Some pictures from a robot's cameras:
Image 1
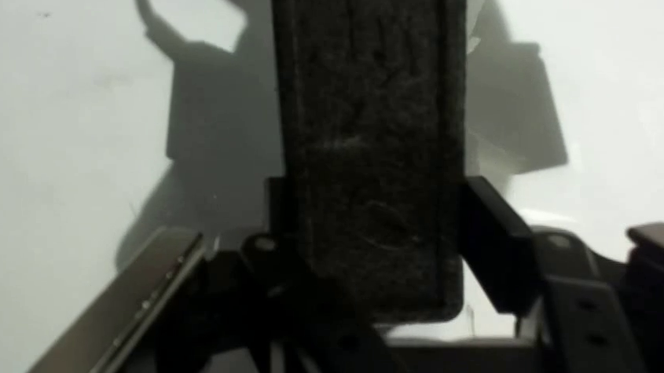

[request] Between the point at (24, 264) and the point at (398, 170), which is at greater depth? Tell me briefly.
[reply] The point at (24, 264) is further.
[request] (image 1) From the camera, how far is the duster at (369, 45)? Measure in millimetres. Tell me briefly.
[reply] The camera is 150 millimeters from the duster at (369, 45).
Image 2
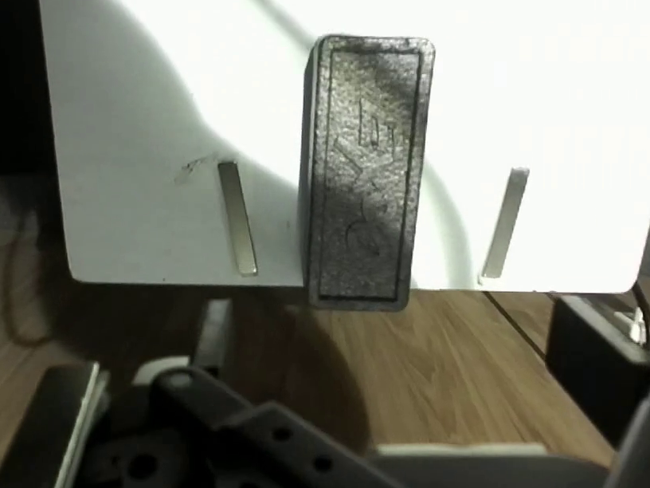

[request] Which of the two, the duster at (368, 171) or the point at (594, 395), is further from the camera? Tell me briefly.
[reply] The duster at (368, 171) is more distant.
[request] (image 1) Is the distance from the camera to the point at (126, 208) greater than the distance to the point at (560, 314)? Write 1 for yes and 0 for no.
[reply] 1
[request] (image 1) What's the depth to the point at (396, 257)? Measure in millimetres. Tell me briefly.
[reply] Roughly 165 millimeters from the viewpoint.
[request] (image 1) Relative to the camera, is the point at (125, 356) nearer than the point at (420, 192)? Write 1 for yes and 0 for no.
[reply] 1
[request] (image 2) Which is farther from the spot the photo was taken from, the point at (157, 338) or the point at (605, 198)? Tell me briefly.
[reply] The point at (157, 338).
